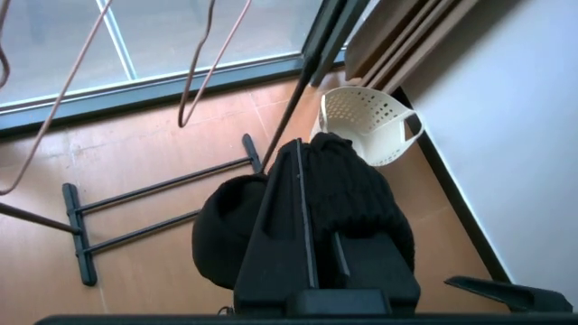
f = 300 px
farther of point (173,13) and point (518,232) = point (518,232)
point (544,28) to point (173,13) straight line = 131.3 cm
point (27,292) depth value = 100.8 cm
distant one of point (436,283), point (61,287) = point (436,283)
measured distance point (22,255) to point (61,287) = 18.8 cm
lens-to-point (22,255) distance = 104.7 cm
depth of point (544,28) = 101.0 cm
